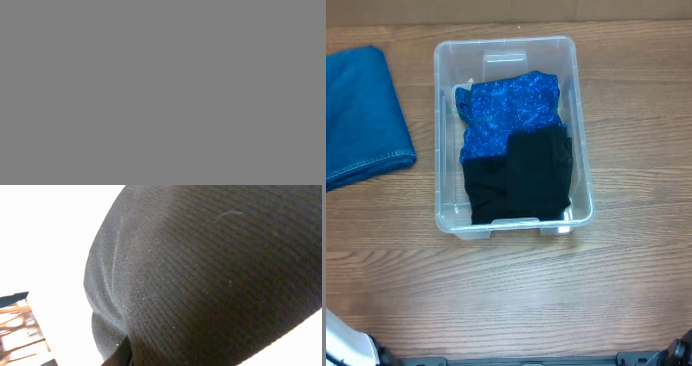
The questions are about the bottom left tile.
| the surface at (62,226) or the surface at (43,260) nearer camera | The surface at (62,226). |
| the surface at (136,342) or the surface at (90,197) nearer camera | The surface at (136,342). |
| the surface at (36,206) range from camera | 25.2 cm. |
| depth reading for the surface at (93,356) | 27.9 cm. |
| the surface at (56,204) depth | 26.6 cm. |
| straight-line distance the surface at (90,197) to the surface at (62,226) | 8.5 cm. |
